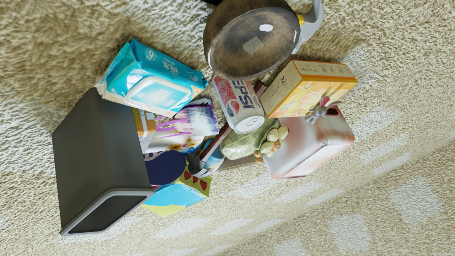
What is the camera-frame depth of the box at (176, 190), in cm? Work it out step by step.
Edge pixels: (164, 217), (210, 175)
Actual size parallel to the image plane ≈ 18.8 cm
Size in the image = √((210 - 164)² + (217 - 175)²) = 62 px
Focal length ≈ 330 px
Depth = focal length × actual size / size in the image = 330 × 18.8 / 62 = 100.1 cm
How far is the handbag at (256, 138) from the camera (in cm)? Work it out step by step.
Edge pixels: (225, 157), (286, 127)
Actual size parallel to the image plane ≈ 18.1 cm
Size in the image = √((286 - 225)² + (157 - 127)²) = 68 px
Depth = focal length × actual size / size in the image = 330 × 18.1 / 68 = 87.8 cm
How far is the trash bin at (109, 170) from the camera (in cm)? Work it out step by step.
Edge pixels: (93, 87), (105, 231)
Actual size parallel to the image plane ≈ 28.2 cm
Size in the image = √((105 - 93)² + (231 - 87)²) = 144 px
Depth = focal length × actual size / size in the image = 330 × 28.2 / 144 = 64.6 cm
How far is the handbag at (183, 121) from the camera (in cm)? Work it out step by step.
Edge pixels: (152, 136), (218, 131)
Actual size parallel to the image plane ≈ 15.9 cm
Size in the image = √((218 - 152)² + (136 - 131)²) = 66 px
Depth = focal length × actual size / size in the image = 330 × 15.9 / 66 = 79.5 cm
